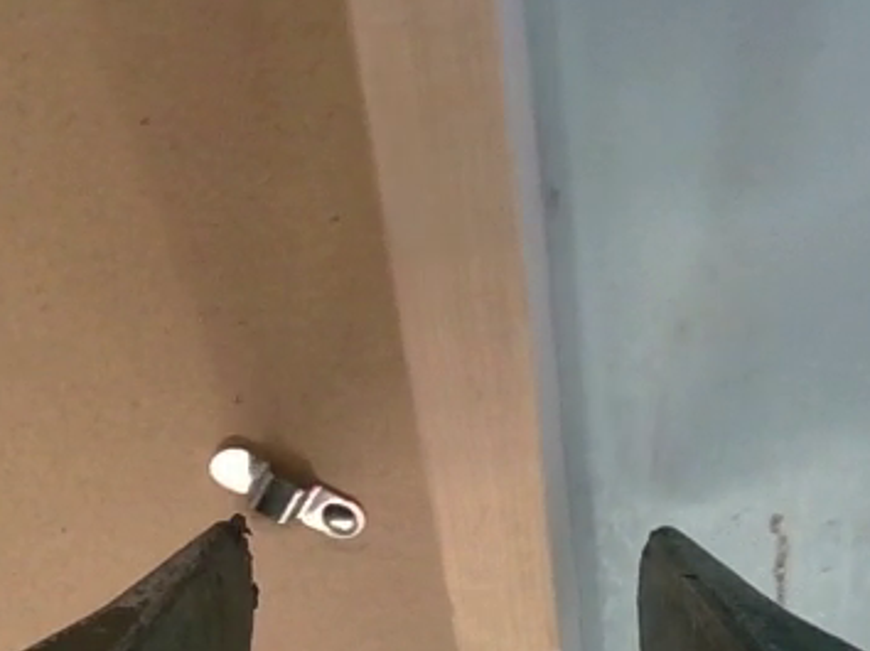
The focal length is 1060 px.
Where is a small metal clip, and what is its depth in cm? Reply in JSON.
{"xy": [293, 495], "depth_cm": 16.6}
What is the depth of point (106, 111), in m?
0.14
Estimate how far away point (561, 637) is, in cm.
17.2
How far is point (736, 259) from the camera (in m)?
0.14
